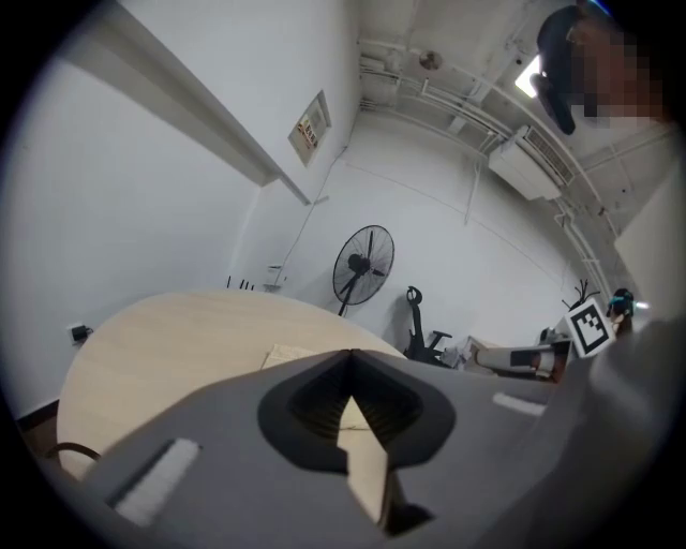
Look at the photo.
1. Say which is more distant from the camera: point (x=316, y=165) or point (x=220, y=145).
point (x=316, y=165)
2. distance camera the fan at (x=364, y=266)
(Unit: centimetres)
145
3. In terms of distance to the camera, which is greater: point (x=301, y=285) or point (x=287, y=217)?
point (x=301, y=285)
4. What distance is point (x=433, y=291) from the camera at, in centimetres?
177
